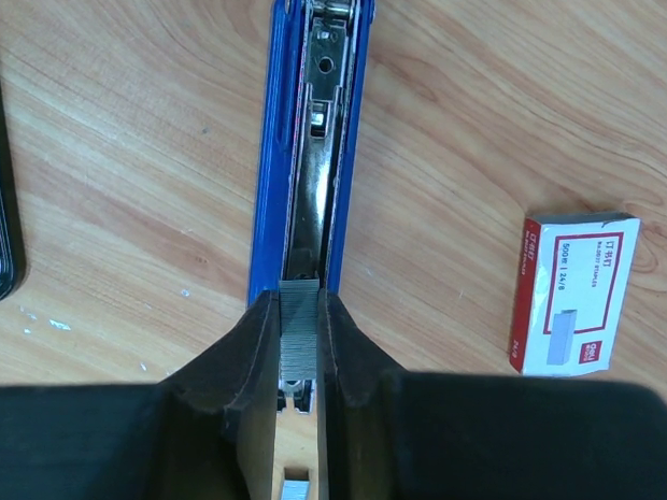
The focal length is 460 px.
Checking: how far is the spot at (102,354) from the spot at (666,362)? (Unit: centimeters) 25.8
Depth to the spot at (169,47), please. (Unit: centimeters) 15.1
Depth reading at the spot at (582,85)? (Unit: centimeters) 17.6
